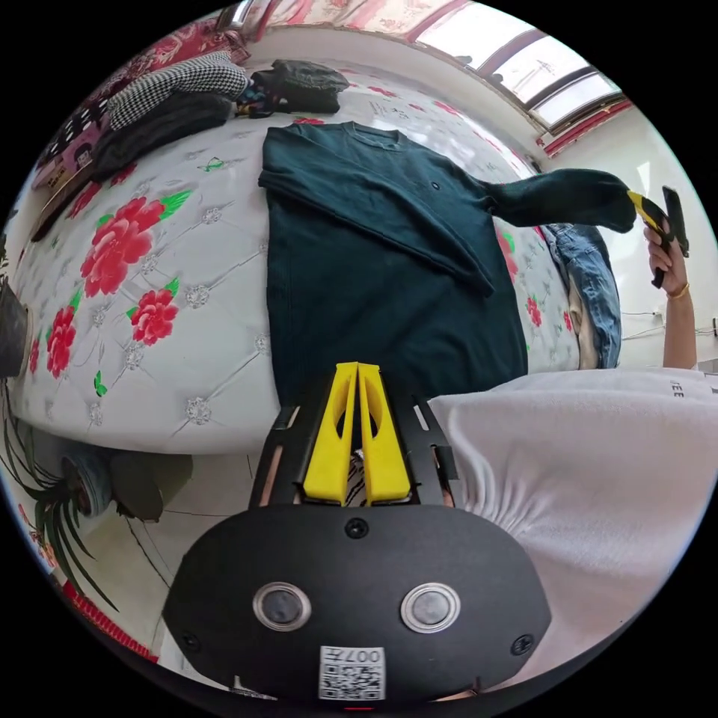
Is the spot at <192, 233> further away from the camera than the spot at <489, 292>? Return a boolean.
False
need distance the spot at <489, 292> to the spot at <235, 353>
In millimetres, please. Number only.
384
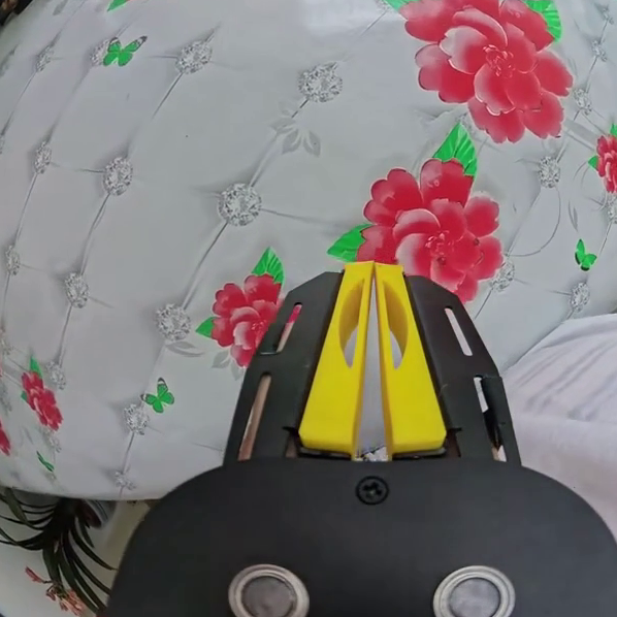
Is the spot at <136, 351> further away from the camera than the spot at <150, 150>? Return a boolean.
True
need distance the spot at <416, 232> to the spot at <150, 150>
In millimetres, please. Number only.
217
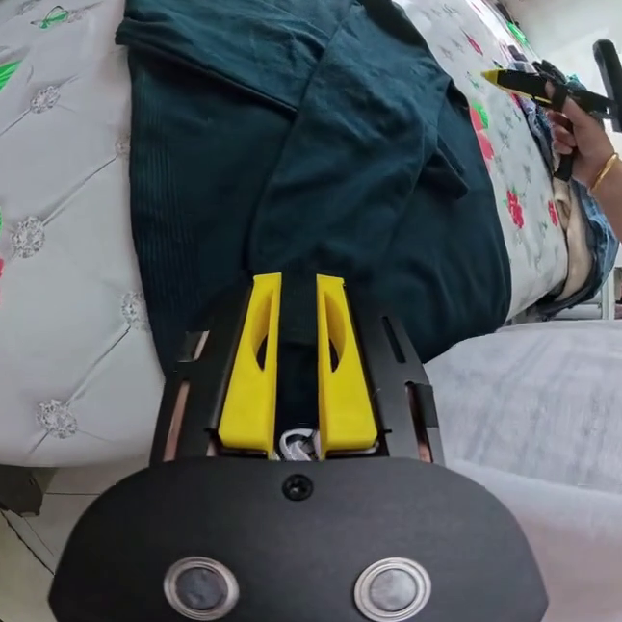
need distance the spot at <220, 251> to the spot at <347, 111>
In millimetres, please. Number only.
182
